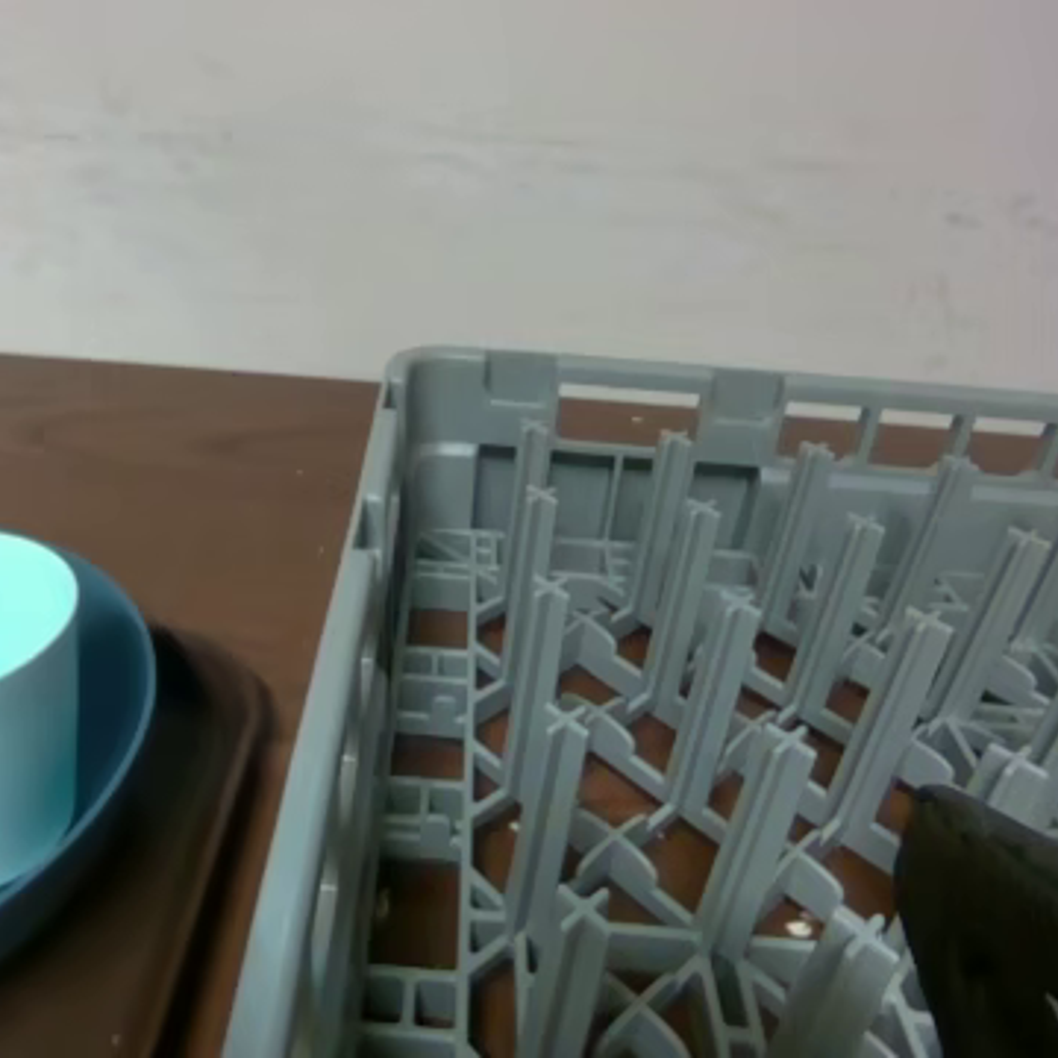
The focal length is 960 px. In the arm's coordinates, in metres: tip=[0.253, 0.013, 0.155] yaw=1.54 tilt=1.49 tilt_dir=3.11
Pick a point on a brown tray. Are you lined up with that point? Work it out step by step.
Brown tray: at (77, 1000)
Spot straight below the gripper: below the picture
Error right in the picture ≈ -0.083 m
Error up in the picture ≈ 0.087 m
Picture right, in the arm's axes = (cos(yaw), sin(yaw)) = (cos(1.54), sin(1.54)) = (0.031, 1.000)
Picture up, in the arm's axes = (-sin(yaw), cos(yaw)) = (-1.000, 0.031)
Move = error right × picture right + error up × picture up = -0.083 × (0.031, 1.000) + 0.087 × (-1.000, 0.031) = (-0.090, -0.080) m
Target = tip + move = (0.253, 0.013) + (-0.090, -0.080) = (0.163, -0.067) m
Length of the move = √((-0.090)² + (-0.080)²) = 0.120 m
Lined up (within 0.02 m)? 0.120 ≥ 0.02, so no
